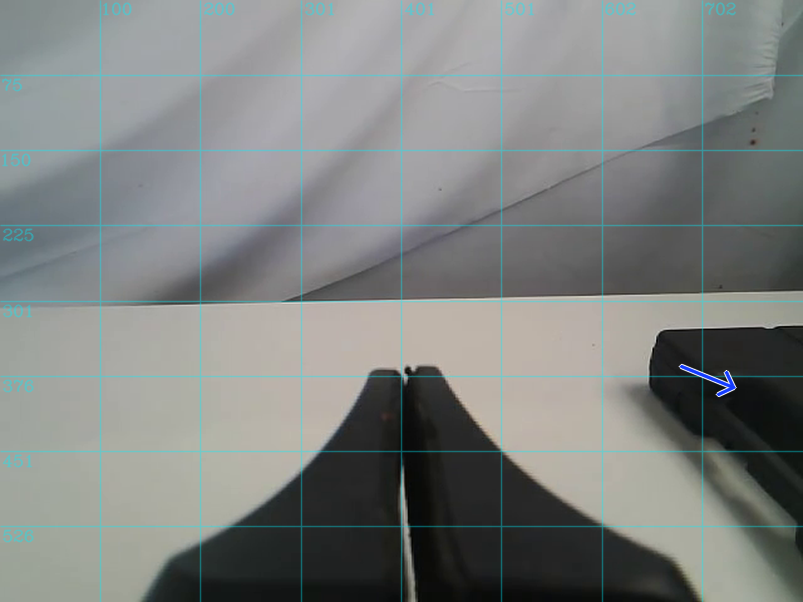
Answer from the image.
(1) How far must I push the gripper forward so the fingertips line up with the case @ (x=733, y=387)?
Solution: around 31 cm
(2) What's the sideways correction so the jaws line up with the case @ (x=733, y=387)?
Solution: 25 cm right
